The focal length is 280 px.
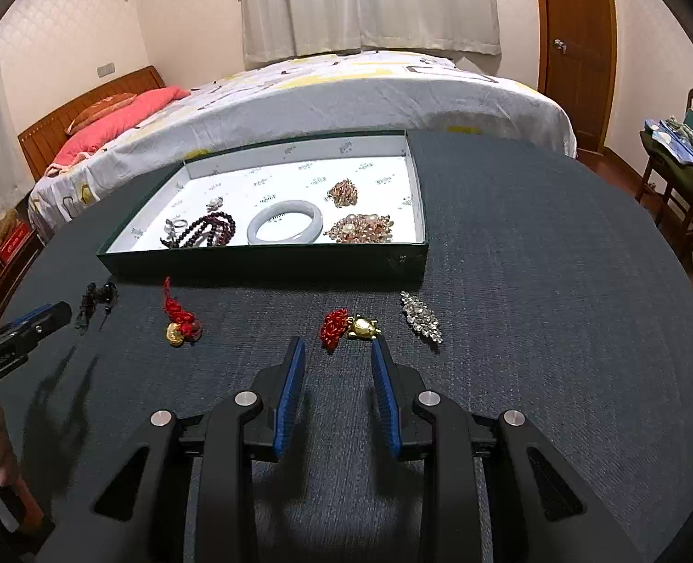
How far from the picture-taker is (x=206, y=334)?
18.3cm

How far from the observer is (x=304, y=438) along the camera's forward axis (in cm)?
13.2

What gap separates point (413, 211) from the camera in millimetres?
244

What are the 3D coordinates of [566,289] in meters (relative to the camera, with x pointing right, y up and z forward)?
(0.172, -0.007, 0.173)

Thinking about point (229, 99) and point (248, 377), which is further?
point (229, 99)

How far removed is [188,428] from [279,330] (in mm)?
117

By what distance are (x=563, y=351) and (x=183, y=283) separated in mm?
300

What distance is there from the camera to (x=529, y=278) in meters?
0.185

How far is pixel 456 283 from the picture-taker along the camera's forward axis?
0.190 meters

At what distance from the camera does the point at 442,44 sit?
1.202 meters

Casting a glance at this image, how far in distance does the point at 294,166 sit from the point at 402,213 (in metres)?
0.177

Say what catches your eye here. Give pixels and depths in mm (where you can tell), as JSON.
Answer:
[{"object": "pale jade bangle", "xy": [285, 221]}, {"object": "dark red bead bracelet", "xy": [210, 229]}, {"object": "dark grey fabric-covered tabletop", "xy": [545, 263], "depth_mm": 192}, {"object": "gold turtle", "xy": [364, 328], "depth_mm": 167}, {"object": "silver rhinestone brooch", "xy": [421, 316], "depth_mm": 166}, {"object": "gold filigree brooch", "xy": [359, 228], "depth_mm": 219}]

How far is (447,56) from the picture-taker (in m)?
1.297

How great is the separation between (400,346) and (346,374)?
0.117 feet

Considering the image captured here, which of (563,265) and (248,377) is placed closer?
(248,377)

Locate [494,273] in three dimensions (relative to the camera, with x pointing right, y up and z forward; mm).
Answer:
(111, 5, 192)

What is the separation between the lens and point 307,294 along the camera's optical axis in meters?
0.198

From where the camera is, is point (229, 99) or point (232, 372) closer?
point (232, 372)
